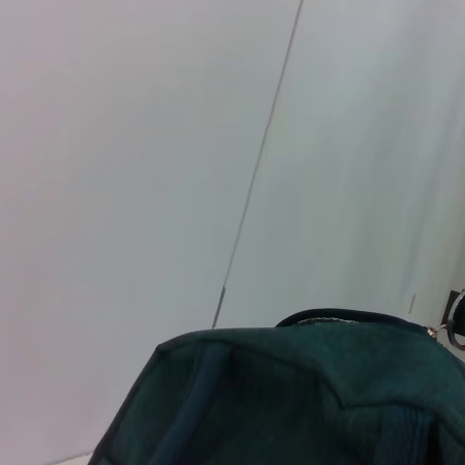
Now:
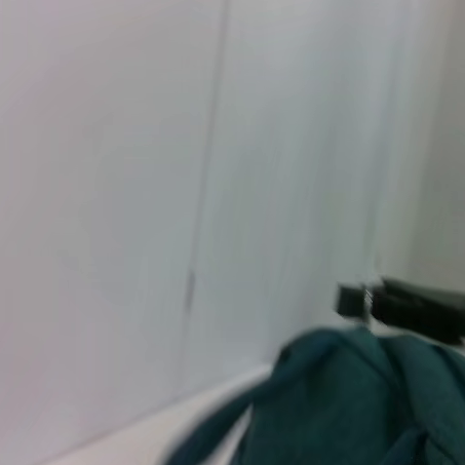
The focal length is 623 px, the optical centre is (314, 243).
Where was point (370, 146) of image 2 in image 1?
[417, 184]
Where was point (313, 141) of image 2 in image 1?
[362, 170]
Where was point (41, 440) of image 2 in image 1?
[47, 445]
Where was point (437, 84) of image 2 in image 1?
out of view
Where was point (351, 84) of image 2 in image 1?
[406, 119]
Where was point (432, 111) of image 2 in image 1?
out of view
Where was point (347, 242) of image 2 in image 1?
[384, 280]
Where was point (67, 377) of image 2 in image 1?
[83, 380]
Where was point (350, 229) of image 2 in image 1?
[388, 266]
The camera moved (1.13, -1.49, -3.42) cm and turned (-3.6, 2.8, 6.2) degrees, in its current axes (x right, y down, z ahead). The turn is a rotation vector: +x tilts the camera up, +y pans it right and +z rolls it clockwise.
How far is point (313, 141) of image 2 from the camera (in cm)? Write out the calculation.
In image 1: (362, 170)
Lens distortion: small
Without the rotation = (362, 170) rotated by (3.6, -2.8, -6.2) degrees = (321, 127)
Parallax in y = 127 − 141 = -14 px
Pixels from centre = 127 − 243 = -116 px
Depth = (focal length × move down − pixels from centre × move ahead) ÷ parallax = (623 × (-1.49) − (-116) × (-3.42)) ÷ (-14) = (-928.27 − 396.72) ÷ (-14) = -1324.99 ÷ (-14) = 94.6 cm
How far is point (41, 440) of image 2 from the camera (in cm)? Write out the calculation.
In image 1: (47, 445)
Lens distortion: small
Without the rotation = (47, 445) rotated by (3.6, -2.8, -6.2) degrees = (38, 436)
Parallax in y = 436 − 440 = -4 px, too small to triangulate
Estimated depth ≈ 51.6 cm
